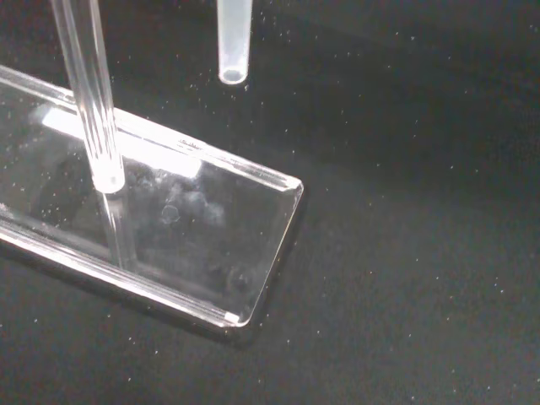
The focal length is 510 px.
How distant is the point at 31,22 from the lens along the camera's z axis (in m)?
0.350

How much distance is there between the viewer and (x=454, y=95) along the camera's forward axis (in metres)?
0.374

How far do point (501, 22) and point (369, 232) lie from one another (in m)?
0.257

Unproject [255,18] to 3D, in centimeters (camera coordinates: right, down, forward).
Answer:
(-1.3, -13.8, 38.8)

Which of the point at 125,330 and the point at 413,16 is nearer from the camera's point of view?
the point at 125,330

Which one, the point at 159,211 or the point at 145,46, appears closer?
the point at 159,211

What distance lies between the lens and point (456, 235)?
0.304m

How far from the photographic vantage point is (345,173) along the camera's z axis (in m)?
0.318

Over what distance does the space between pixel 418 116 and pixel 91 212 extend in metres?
0.222

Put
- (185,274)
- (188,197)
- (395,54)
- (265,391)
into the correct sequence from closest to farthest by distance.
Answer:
(265,391), (185,274), (188,197), (395,54)

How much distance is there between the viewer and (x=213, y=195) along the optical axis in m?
0.290

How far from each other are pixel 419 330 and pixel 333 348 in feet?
0.157

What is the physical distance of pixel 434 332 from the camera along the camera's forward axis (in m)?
0.268

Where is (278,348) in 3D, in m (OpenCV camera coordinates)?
(0.003, 0.071, 0.250)

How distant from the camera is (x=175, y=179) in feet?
0.959

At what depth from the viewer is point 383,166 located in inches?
12.83

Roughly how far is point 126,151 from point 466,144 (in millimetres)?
219

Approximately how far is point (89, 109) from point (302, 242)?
129mm

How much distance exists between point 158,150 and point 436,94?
7.99 inches

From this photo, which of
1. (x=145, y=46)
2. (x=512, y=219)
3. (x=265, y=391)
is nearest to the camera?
(x=265, y=391)

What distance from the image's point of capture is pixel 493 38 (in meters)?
0.420

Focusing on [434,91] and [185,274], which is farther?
[434,91]

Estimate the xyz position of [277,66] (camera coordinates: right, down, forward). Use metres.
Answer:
(0.003, -0.097, 0.363)
